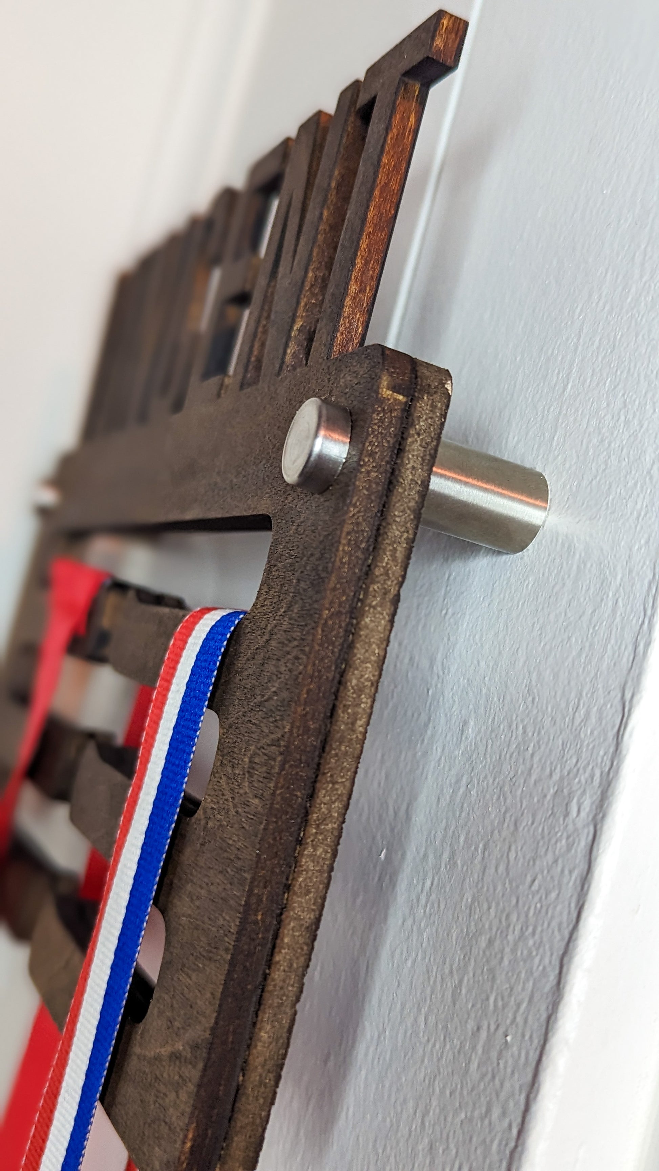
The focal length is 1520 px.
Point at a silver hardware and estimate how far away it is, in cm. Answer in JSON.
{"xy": [453, 480], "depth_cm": 18.5}
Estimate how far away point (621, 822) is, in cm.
16.8
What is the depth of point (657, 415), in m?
0.174
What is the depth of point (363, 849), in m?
0.210
